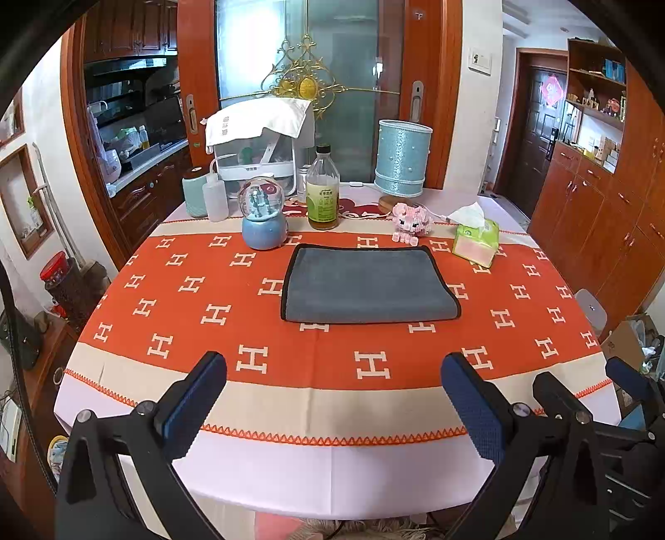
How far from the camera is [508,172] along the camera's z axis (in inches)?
99.10

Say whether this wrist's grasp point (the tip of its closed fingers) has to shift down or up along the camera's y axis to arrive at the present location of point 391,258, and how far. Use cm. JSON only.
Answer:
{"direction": "up", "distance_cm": 8.2}

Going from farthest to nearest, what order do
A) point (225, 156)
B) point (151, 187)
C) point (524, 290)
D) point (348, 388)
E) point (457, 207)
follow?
point (151, 187)
point (457, 207)
point (225, 156)
point (524, 290)
point (348, 388)

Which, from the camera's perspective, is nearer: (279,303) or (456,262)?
(279,303)

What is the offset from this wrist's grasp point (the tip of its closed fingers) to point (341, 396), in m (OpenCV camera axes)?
(0.014, 0.116, 0.182)

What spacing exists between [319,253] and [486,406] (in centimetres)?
45.7

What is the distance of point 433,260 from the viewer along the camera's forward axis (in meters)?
0.493

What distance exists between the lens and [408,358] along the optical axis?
35.3 cm

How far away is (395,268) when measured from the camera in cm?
48.4

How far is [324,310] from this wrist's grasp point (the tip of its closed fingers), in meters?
0.261

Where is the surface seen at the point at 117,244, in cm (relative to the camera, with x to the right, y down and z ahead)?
(-117.7, -20.7, 103.4)

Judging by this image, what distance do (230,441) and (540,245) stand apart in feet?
8.292

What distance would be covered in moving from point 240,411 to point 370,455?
17.6 cm

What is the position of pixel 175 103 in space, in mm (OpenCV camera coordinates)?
(-1343, -1546, 1495)

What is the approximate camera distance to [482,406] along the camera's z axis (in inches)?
2.86

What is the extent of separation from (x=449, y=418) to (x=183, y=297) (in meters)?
0.491

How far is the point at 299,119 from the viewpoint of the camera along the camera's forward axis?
573mm

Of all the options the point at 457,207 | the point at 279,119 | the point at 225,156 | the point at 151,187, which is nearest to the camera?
the point at 279,119

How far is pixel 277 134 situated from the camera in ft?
1.983

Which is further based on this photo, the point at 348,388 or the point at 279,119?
the point at 279,119

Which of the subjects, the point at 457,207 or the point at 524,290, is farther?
the point at 457,207

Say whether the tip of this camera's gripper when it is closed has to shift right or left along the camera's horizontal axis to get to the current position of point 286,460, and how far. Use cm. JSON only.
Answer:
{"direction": "left", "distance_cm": 5.3}

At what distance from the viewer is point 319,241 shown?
562 millimetres

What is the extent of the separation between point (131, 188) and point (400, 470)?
1.791 meters

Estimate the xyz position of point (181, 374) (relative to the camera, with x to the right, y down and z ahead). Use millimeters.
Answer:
(-225, 140, 321)

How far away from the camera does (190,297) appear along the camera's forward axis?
0.437 metres

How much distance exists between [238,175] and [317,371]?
602mm
